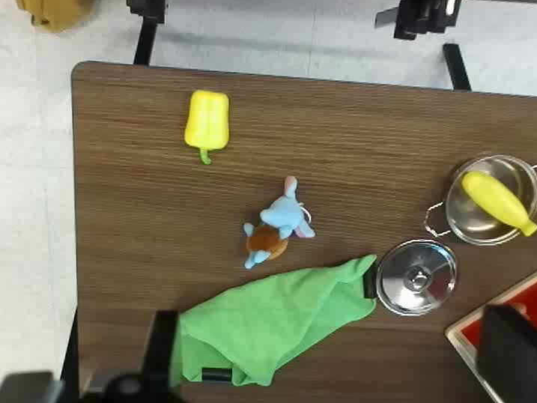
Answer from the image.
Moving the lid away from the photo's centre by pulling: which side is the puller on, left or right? right
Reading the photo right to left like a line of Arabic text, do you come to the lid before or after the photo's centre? before
